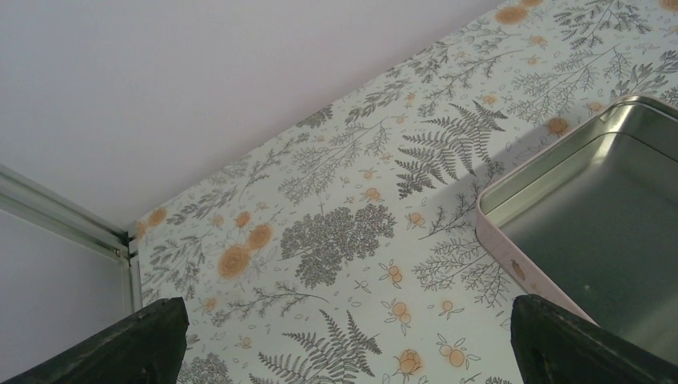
camera to point (578,204) distance pls
Use centimetres.
approx. 31.8 cm
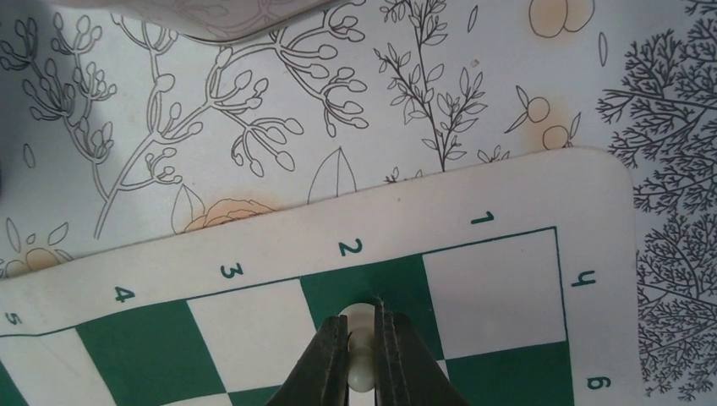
camera to point (281,288) distance pls
Use centimetres.
approx. 11.0 cm
